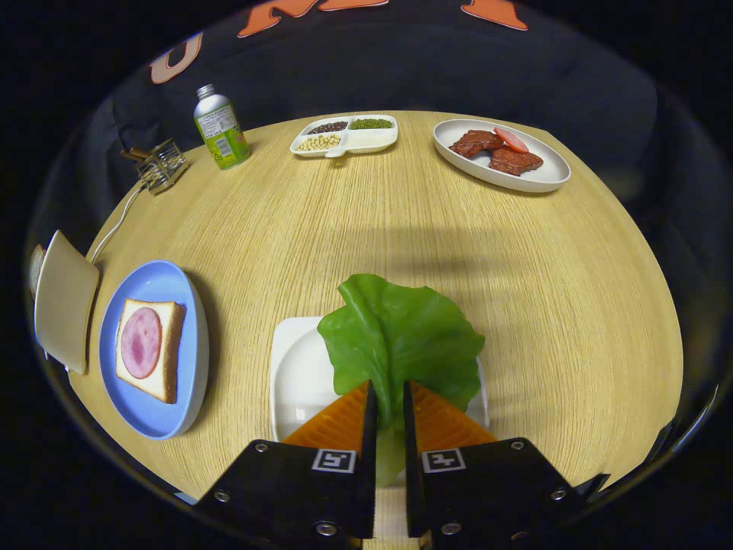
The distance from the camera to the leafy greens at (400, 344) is 14.3 centimetres.
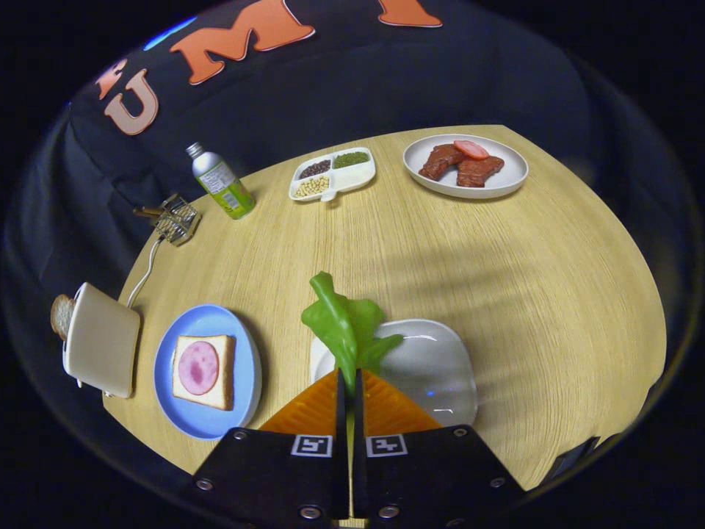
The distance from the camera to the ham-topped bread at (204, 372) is 21.6 centimetres.
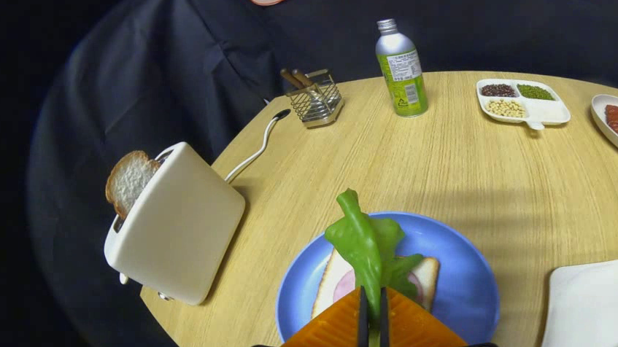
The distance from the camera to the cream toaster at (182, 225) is 28.2 centimetres.
